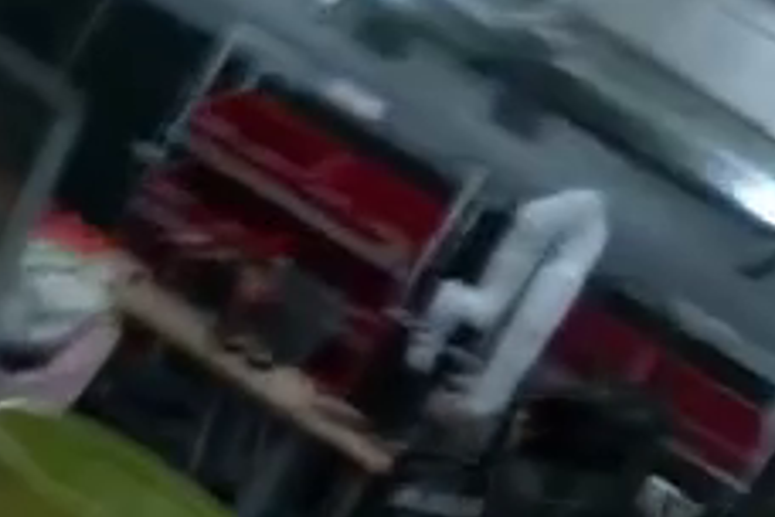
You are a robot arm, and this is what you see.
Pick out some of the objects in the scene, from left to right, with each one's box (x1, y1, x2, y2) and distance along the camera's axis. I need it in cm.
wooden workbench: [112, 272, 394, 476], 275.7 cm
red tool cabinet: [136, 54, 479, 391], 389.7 cm

